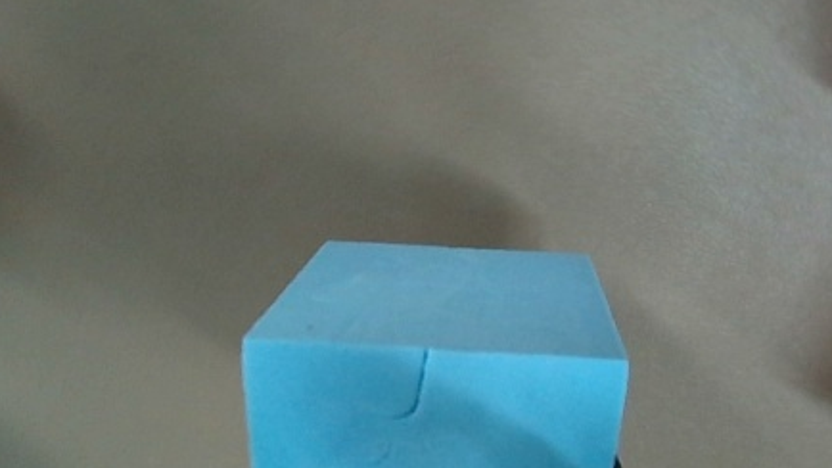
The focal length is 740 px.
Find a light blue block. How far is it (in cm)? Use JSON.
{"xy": [436, 388], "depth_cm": 11.1}
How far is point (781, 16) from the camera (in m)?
0.189
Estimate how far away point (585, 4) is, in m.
0.191
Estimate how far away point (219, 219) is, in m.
0.208
